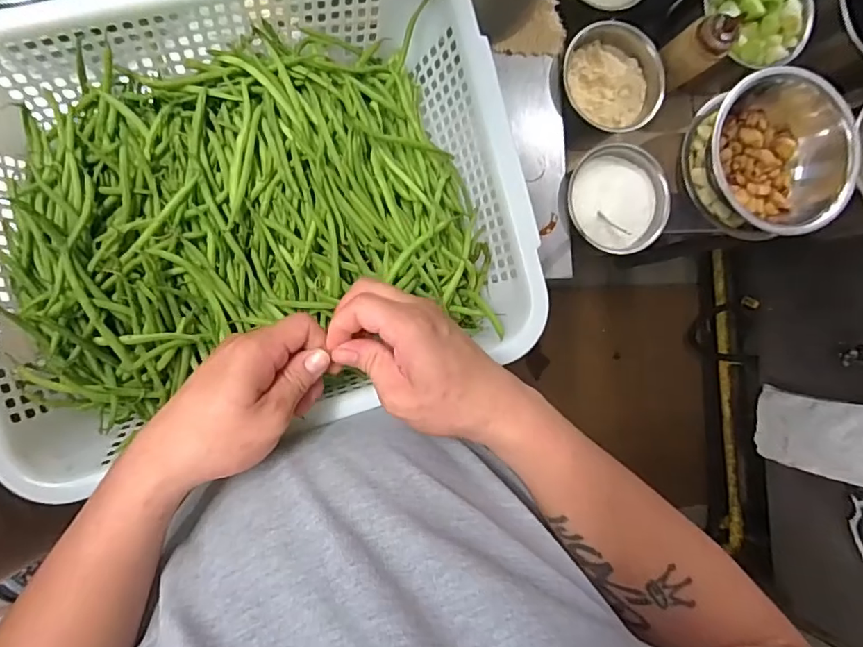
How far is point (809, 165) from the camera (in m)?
0.542
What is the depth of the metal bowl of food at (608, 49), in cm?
57.8
